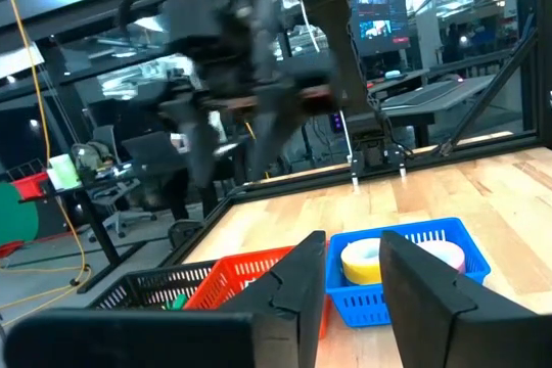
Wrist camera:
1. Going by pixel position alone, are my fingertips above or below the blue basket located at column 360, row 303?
In the picture, the fingertips are above the blue basket located at column 360, row 303.
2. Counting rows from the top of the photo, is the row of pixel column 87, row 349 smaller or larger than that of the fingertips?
The row number is larger for pixel column 87, row 349.
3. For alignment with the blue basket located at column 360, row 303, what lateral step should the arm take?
Close to 2.7 centimetres right.
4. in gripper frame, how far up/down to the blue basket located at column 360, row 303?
The gripper should go 15.7 centimetres down.
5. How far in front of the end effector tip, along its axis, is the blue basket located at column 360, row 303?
It's 16.3 centimetres.
